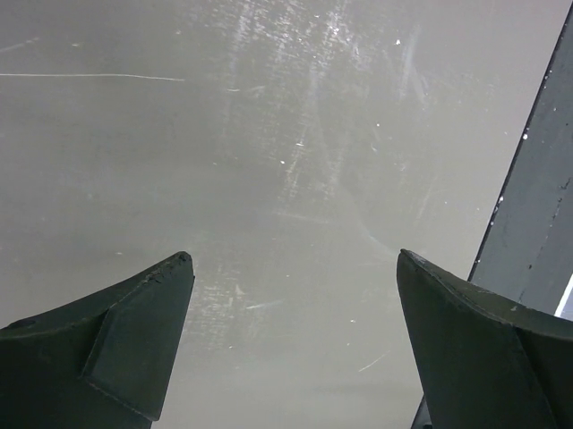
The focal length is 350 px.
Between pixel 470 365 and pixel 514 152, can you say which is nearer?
pixel 470 365

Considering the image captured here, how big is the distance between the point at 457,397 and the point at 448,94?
221 mm

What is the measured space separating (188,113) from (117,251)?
96 millimetres

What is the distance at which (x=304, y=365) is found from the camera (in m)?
0.282

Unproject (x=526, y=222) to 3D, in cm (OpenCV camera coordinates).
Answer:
(20.7, 0.6, 30.4)

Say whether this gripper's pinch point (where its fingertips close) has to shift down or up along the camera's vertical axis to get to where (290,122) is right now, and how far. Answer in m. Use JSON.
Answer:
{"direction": "up", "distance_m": 0.079}

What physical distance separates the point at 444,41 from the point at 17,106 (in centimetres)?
26.5

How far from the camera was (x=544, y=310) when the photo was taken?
34.1cm

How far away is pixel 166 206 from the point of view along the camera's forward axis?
0.712 ft

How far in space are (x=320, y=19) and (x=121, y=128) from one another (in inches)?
5.35

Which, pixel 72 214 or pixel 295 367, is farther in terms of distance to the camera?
pixel 295 367

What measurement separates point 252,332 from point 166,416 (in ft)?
0.296

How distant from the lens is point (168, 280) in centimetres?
12.3

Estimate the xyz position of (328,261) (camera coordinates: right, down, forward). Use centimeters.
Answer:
(2.8, 3.5, 26.1)

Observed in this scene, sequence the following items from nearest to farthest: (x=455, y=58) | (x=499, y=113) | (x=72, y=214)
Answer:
(x=72, y=214) → (x=455, y=58) → (x=499, y=113)

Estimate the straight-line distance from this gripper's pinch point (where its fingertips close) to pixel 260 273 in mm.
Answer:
103

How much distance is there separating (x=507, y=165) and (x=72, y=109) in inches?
12.31

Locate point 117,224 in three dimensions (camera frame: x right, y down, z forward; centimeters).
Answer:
(-10.5, 0.6, 21.2)

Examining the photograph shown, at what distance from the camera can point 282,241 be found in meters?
0.246

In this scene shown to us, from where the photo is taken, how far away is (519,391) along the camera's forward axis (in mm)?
67

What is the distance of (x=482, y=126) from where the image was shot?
0.268 m

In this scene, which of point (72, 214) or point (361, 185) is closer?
point (72, 214)

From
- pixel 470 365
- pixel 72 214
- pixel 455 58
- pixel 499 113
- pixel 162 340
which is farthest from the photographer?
pixel 499 113

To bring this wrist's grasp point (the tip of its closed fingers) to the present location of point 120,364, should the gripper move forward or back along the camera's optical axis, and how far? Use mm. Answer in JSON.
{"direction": "back", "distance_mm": 60}

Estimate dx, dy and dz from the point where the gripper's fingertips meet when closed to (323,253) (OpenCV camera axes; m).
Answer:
(0.023, 0.009, 0.108)

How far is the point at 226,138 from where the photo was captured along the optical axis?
0.710ft

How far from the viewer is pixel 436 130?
257 millimetres
